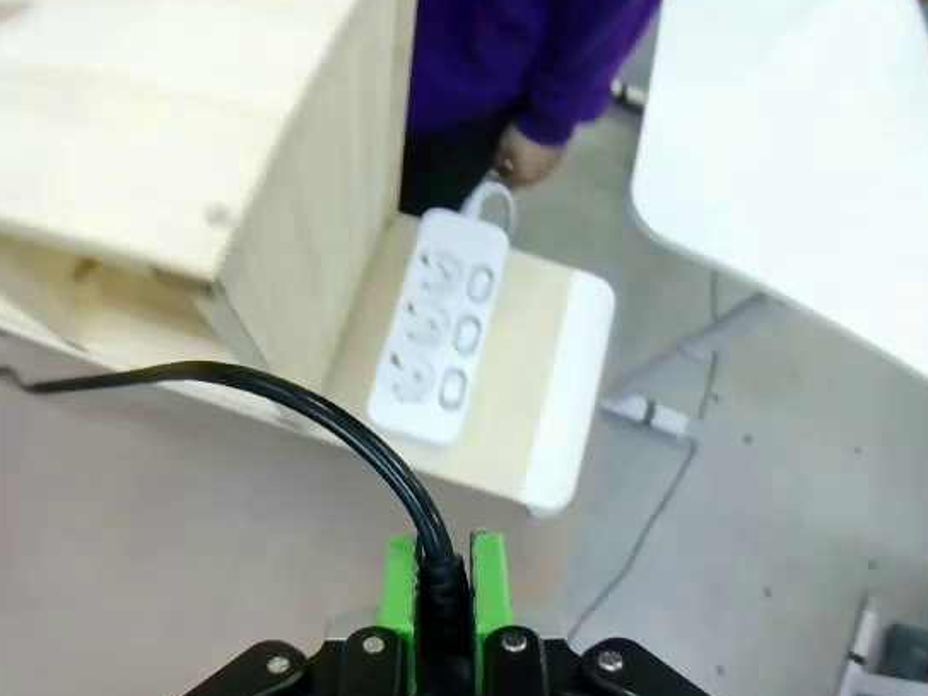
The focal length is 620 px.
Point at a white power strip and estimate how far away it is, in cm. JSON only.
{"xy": [421, 392], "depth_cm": 43.5}
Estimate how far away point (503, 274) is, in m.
0.504
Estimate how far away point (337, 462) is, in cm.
50.7
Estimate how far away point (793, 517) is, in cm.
149.4
